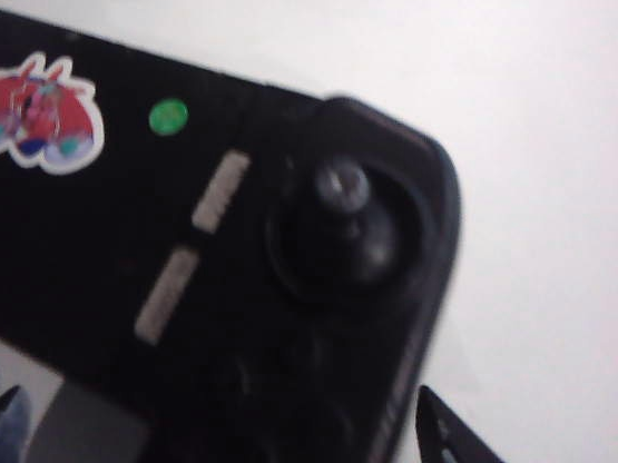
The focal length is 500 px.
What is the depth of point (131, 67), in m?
0.14
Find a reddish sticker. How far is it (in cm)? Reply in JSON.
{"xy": [35, 112], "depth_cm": 13.3}
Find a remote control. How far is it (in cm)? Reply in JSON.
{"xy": [221, 248], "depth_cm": 10.3}
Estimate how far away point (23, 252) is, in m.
0.12
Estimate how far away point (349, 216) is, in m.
0.09
